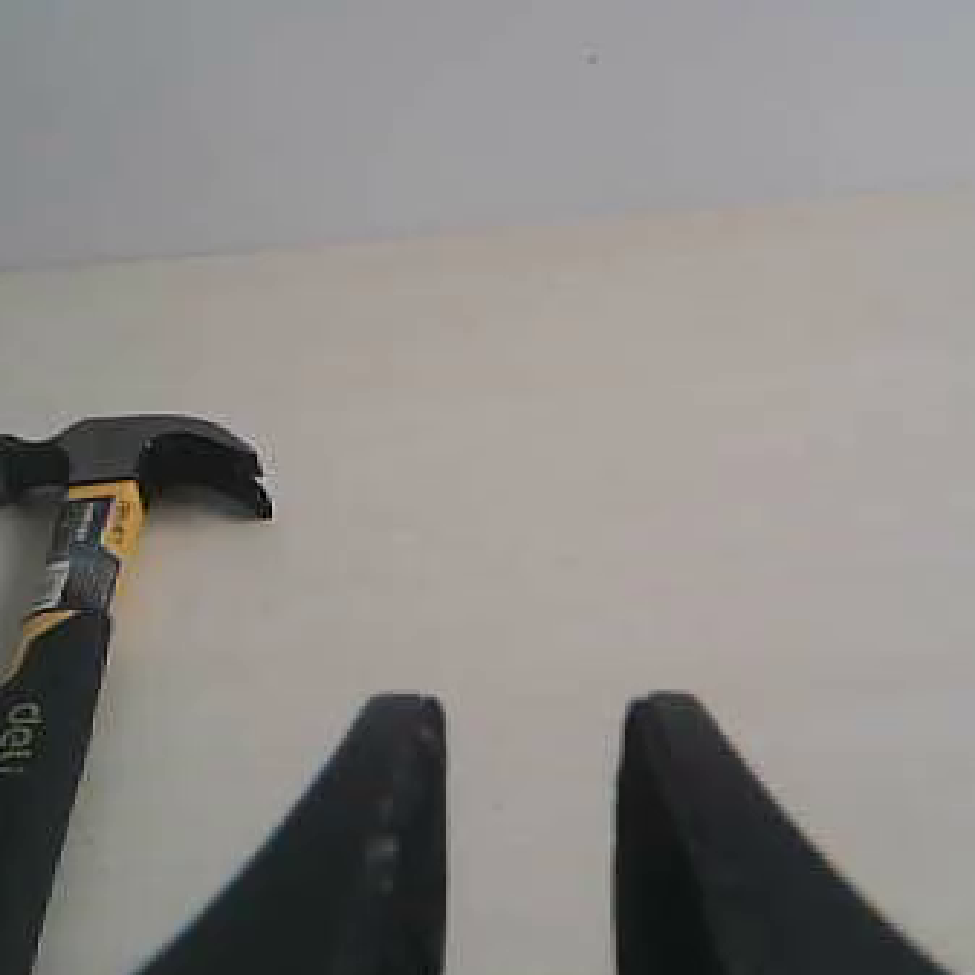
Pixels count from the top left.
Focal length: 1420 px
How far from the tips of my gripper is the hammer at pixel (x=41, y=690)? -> 29.6 centimetres.
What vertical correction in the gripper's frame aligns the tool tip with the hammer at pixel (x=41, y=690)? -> Down: 13.2 centimetres.
